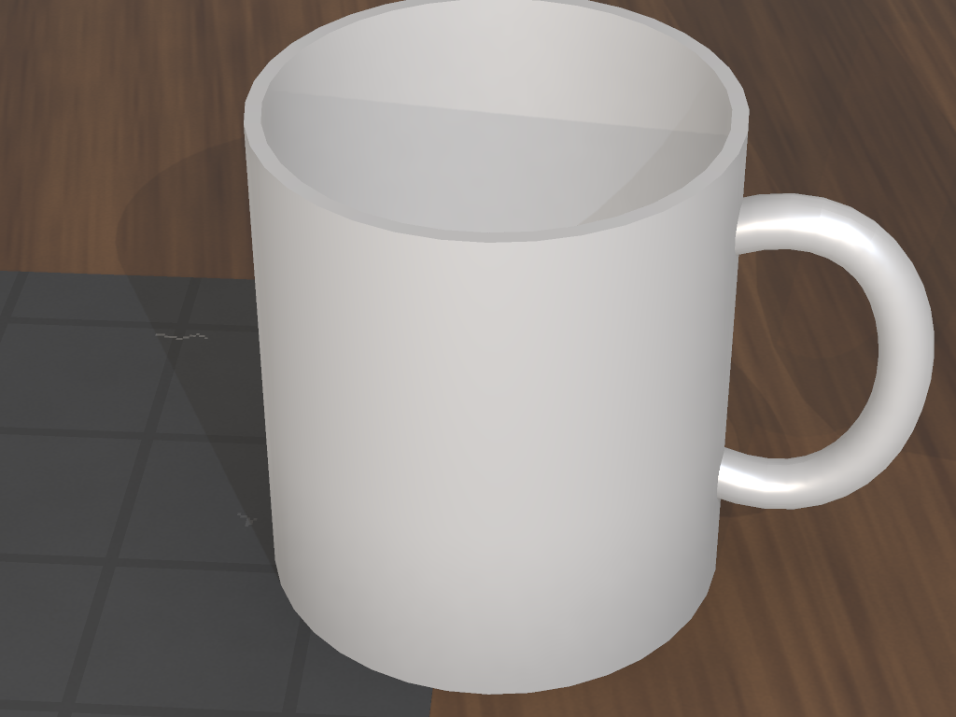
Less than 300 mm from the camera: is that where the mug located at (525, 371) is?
no

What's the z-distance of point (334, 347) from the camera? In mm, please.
396 mm

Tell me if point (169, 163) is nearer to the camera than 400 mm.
no

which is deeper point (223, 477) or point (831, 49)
point (831, 49)

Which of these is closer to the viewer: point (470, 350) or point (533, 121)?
point (470, 350)

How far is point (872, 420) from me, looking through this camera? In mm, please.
425 mm

